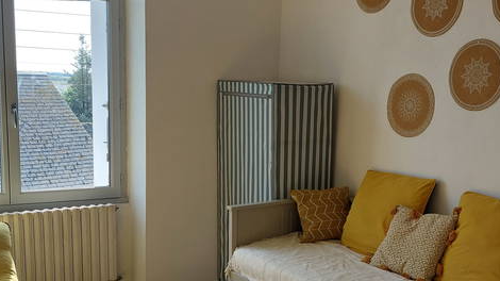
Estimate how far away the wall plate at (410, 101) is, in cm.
353.8
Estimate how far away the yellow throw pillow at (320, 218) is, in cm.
389.0
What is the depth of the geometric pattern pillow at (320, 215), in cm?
389.0
